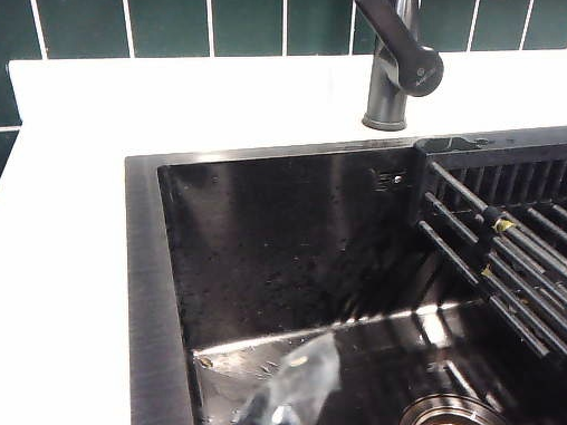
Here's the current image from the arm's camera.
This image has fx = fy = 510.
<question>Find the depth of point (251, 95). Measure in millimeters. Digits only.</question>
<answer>548</answer>
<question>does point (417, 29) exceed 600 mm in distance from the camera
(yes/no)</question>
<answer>No</answer>
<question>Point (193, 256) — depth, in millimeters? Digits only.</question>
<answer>464</answer>
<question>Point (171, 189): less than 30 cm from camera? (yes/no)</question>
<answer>No</answer>
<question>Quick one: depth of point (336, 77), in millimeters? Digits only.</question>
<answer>562</answer>
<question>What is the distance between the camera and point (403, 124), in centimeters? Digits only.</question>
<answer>52.3</answer>
